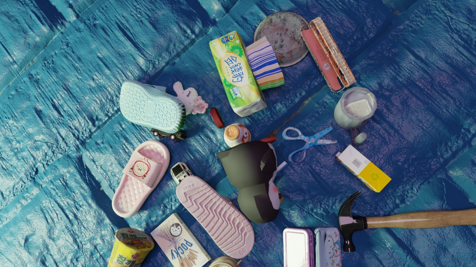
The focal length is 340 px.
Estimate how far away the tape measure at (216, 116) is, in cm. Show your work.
Opposite edges: (211, 108), (221, 128)
Actual span parallel to the image plane ≈ 5.8 cm
Span in pixels = √((221 − 211)² + (128 − 108)²) = 22 px
Distance = focal length × actual span / span in pixels = 340 × 5.8 / 22 = 89.6 cm
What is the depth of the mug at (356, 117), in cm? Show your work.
Opposite edges: (355, 86), (355, 146)
Actual span parallel to the image plane ≈ 13.8 cm
Span in pixels = 146 − 86 = 60 px
Distance = focal length × actual span / span in pixels = 340 × 13.8 / 60 = 78.2 cm
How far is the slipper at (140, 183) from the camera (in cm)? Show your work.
Opposite edges: (160, 142), (118, 215)
Actual span parallel to the image plane ≈ 22.2 cm
Span in pixels = √((160 − 118)² + (215 − 142)²) = 84 px
Distance = focal length × actual span / span in pixels = 340 × 22.2 / 84 = 89.9 cm
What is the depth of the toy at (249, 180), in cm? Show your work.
Opposite edges: (246, 142), (264, 223)
Actual span parallel to the image plane ≈ 19.0 cm
Span in pixels = √((264 − 246)² + (223 − 142)²) = 83 px
Distance = focal length × actual span / span in pixels = 340 × 19.0 / 83 = 77.8 cm
